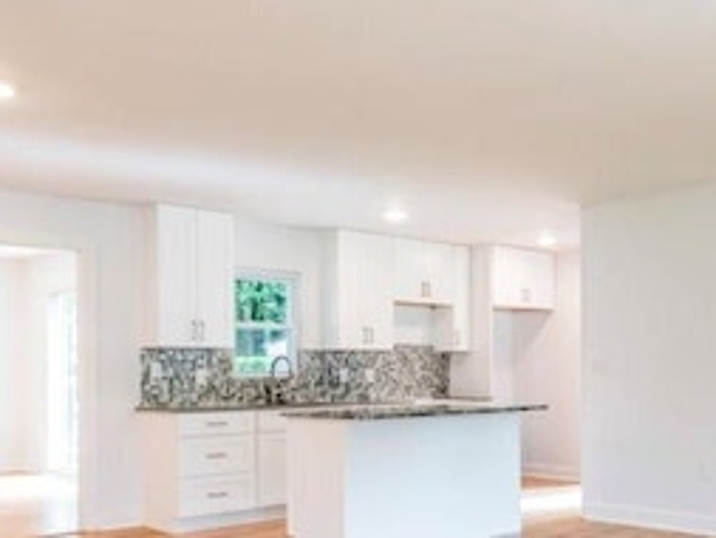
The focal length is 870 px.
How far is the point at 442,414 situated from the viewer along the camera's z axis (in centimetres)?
551

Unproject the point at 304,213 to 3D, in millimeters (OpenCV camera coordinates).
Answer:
(-386, -419, 7318)

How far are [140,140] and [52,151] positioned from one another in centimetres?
62

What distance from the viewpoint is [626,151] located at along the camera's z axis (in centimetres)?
497

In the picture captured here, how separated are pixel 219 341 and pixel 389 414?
2.28 m

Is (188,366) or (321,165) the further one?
(188,366)

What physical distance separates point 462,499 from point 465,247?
369 cm

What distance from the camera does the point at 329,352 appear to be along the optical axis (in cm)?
797

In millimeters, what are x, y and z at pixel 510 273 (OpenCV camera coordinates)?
(1589, 53, 8798)

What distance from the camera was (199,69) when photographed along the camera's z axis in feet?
12.7

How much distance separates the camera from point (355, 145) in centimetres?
504

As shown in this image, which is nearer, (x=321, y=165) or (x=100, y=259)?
(x=321, y=165)

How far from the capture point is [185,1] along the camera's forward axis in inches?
126

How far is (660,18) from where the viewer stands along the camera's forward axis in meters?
3.08

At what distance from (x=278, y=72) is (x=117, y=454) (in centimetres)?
391

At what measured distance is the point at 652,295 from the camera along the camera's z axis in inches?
240

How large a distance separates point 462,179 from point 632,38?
2.58 metres

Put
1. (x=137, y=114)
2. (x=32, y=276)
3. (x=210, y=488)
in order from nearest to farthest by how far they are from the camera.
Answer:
(x=137, y=114)
(x=210, y=488)
(x=32, y=276)

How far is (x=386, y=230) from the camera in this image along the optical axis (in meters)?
8.11

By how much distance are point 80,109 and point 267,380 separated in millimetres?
3611

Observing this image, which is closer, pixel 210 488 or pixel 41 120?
pixel 41 120

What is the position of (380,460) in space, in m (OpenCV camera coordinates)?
(0.15, 1.17, 5.26)

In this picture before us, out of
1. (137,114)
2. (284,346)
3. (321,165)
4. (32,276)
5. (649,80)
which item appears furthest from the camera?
(32,276)
